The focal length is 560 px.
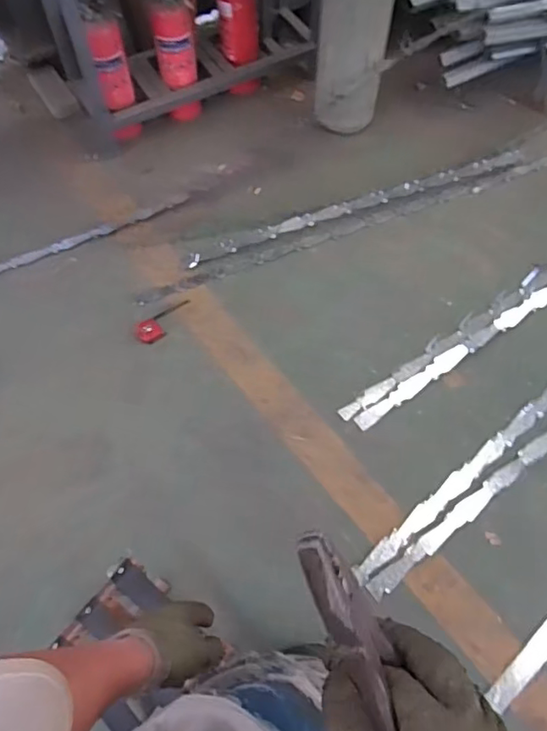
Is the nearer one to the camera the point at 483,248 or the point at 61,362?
the point at 61,362

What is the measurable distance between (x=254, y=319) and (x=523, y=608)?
38.46 inches

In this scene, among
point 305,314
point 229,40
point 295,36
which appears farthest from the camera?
point 295,36

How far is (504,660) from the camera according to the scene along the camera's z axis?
121.3cm

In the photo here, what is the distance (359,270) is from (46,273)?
90.8cm

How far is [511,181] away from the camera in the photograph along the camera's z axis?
1780 mm

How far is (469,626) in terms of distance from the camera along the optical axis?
124.4 centimetres

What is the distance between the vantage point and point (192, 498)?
1.382m

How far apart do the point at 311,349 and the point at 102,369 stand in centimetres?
56.7

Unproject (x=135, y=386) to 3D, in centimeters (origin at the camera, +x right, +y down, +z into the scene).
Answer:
(-35.8, 5.4, 145.4)

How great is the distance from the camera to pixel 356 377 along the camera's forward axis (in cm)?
152.5

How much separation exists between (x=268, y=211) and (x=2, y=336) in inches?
33.51

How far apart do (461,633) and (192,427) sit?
2.537 ft

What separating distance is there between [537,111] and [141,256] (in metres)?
1.381

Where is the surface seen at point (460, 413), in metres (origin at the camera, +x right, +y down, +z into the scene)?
(0.479, 0.123, 1.444)

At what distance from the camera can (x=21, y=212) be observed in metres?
1.701

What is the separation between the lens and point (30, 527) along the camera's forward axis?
52.82 inches

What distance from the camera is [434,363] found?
1.504 metres

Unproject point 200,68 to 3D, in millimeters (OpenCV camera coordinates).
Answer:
(-243, -984, 1864)

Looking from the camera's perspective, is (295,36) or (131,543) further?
(295,36)

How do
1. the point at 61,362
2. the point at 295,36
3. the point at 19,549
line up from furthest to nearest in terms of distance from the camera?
1. the point at 295,36
2. the point at 61,362
3. the point at 19,549

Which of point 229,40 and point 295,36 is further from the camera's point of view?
point 295,36

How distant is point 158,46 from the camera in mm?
1737
